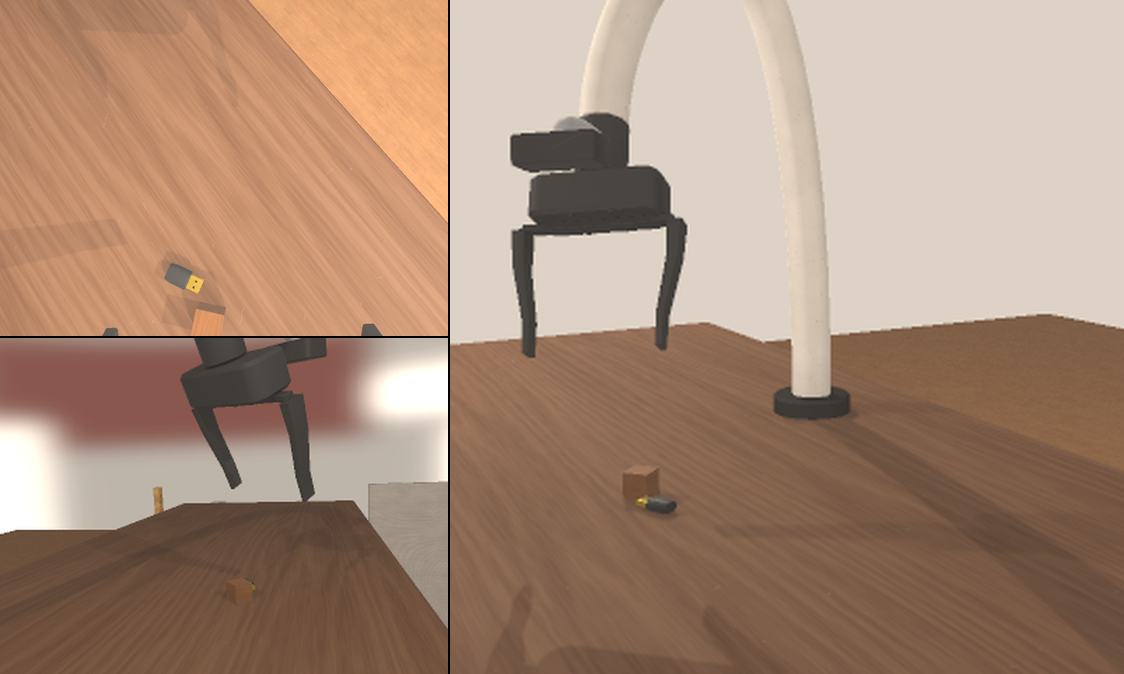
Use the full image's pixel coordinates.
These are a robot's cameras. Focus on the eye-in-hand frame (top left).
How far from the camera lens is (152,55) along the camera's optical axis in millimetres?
313

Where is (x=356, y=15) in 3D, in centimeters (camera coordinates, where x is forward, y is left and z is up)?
(118.3, -51.7, 59.6)

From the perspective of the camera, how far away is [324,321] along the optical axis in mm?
259

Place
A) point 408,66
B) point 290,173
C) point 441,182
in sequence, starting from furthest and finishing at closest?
point 408,66 > point 441,182 > point 290,173

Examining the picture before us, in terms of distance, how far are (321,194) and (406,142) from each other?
3.247 ft

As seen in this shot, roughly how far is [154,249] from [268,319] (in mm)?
118

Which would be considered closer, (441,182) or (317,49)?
(441,182)

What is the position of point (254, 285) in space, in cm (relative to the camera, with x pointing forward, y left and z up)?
(26.7, -2.7, -10.4)

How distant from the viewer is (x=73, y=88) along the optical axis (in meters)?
0.312

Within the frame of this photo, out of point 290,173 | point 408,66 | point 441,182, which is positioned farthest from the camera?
point 408,66

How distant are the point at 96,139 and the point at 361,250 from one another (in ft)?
0.883

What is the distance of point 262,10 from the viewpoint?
1.212m

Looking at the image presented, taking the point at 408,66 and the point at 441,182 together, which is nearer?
the point at 441,182

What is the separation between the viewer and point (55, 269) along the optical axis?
0.921ft

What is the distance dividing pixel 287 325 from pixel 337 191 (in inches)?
4.91

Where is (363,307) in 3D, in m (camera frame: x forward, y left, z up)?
(0.259, -0.119, -0.119)

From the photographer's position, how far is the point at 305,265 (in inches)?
10.54

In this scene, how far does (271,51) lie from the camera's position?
306mm

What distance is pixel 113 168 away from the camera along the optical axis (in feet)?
0.966

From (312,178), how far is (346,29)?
111.9 centimetres

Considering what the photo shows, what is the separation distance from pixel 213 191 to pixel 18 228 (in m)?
0.190

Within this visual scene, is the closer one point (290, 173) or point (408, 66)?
point (290, 173)

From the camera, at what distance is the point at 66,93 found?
312 mm
